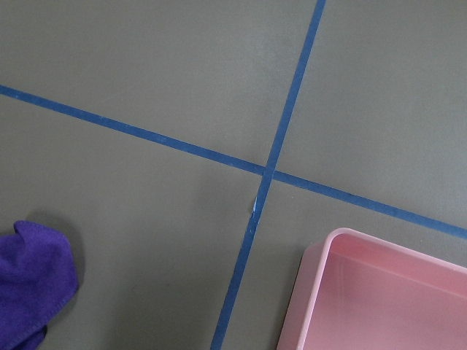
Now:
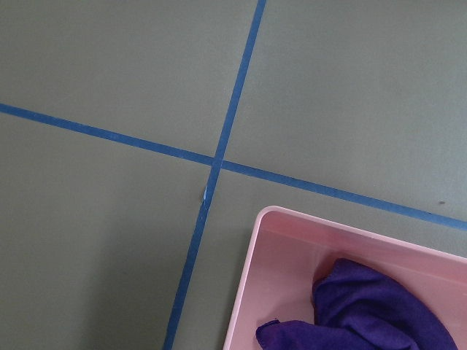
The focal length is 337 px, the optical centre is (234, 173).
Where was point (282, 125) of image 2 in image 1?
[339, 135]
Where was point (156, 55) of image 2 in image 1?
[208, 55]
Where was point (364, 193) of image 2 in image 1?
[426, 214]
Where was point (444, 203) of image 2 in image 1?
out of view
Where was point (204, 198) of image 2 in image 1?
[254, 210]
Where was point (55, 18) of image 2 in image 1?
[104, 13]
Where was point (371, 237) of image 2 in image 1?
[453, 269]
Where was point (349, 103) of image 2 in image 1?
[412, 116]
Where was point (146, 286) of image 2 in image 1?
[189, 301]
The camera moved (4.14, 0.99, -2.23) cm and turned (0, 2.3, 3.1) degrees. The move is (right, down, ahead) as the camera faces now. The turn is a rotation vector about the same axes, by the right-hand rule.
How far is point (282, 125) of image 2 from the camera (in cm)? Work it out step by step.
Match in image 1: (339, 135)
Lens distortion: small
Without the rotation = (339, 135) rotated by (0, -2.3, -3.1) degrees = (322, 130)
Parallax in x = 322 - 282 = 40 px
Pixels from centre = 322 - 234 = 88 px
Depth = (focal length × move right - pixels from centre × move ahead) / parallax = (337 × 4.14 - 88 × (-2.23)) / 40 = (1395.18 - (-196.24)) / 40 = 1591.42 / 40 = 39.8 cm
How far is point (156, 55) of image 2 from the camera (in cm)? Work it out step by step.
Match in image 1: (208, 55)
Lens distortion: small
Without the rotation = (208, 55) rotated by (0, -2.3, -3.1) degrees = (188, 56)
Parallax in x = 188 - 156 = 32 px
Pixels from centre = 188 - 234 = -46 px
Depth = (focal length × move right - pixels from centre × move ahead) / parallax = (337 × 4.14 - (-46) × (-2.23)) / 32 = (1395.18 - 102.58) / 32 = 1292.6 / 32 = 40.4 cm
